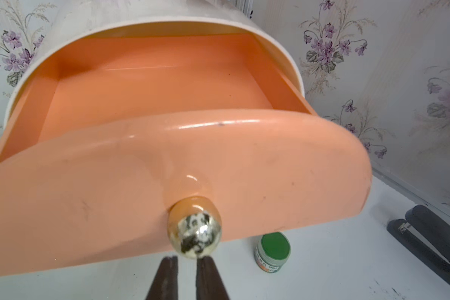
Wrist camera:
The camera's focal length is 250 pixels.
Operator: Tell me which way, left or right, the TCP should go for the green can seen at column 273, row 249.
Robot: Right
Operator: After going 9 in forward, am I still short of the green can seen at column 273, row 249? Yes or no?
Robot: No
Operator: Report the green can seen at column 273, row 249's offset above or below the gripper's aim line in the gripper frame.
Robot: Down 6.0 in
